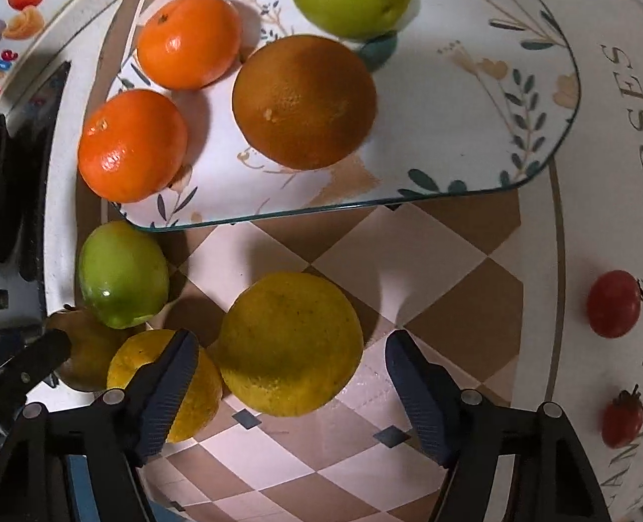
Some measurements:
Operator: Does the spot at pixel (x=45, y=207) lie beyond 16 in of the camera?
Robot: No.
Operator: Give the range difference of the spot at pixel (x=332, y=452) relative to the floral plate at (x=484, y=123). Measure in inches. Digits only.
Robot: 1.3
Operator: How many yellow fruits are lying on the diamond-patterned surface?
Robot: Two yellow fruits
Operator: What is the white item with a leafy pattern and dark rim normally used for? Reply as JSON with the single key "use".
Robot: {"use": "serving or holding food"}
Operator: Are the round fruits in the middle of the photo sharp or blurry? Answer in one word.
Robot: Sharp
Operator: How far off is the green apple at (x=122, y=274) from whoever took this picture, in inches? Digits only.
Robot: 5.1
